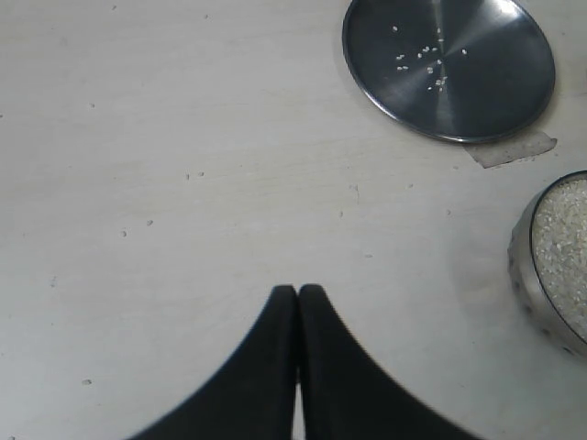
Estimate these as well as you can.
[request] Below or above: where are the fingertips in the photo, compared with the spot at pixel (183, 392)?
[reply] The fingertips appear above the spot at pixel (183, 392) in the photo.
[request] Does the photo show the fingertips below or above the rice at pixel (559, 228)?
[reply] The fingertips appear below the rice at pixel (559, 228) in the photo.
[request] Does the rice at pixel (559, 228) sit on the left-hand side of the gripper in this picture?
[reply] No
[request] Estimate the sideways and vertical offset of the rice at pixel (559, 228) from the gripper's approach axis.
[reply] You'd move 18.6 cm to the right and 5.9 cm down.
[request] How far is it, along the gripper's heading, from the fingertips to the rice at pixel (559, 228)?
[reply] Roughly 19.2 cm ahead of the tips.
